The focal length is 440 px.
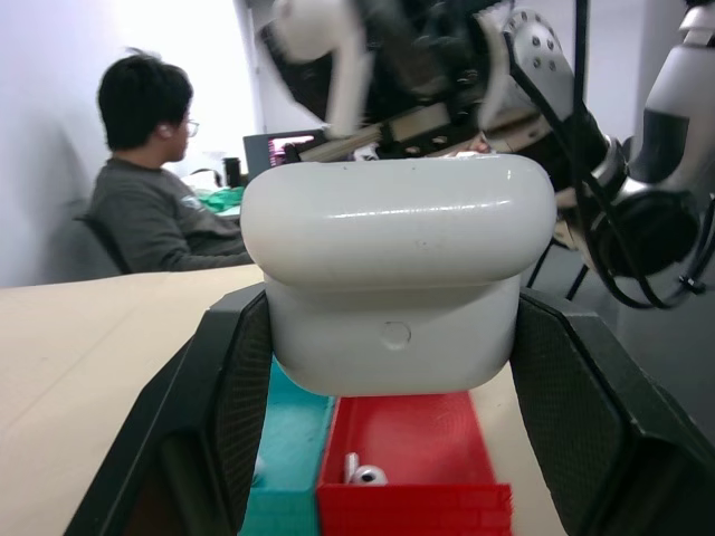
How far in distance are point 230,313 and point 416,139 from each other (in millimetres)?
118

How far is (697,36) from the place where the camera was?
0.28 m

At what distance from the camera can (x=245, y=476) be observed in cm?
7.4

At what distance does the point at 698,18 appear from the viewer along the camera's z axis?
274mm

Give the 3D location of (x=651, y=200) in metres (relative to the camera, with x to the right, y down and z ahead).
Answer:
(0.194, -0.045, 0.284)

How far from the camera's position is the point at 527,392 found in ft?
0.29

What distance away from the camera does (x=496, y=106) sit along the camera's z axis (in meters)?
0.17

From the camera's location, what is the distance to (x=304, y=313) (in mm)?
86

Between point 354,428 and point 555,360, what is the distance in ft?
0.78

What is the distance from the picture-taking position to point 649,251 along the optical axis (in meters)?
0.29

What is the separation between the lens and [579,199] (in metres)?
0.26

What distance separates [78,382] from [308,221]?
419 millimetres

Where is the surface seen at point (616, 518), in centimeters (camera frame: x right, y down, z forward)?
(3.8, 3.6, 6.3)

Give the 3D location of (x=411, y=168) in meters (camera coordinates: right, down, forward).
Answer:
(0.010, -0.018, 0.079)

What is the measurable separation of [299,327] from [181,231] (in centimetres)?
101.9

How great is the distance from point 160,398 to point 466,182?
0.06m

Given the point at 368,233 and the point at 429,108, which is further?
the point at 429,108

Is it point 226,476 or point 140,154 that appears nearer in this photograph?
point 226,476

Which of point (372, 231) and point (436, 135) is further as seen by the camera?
point (436, 135)

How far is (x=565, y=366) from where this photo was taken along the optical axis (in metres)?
0.07

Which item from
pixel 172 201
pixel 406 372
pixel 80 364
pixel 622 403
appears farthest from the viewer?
pixel 172 201

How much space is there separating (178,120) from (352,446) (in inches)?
39.16

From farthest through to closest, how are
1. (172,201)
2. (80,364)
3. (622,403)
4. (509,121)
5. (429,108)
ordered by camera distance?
1. (172,201)
2. (80,364)
3. (509,121)
4. (429,108)
5. (622,403)
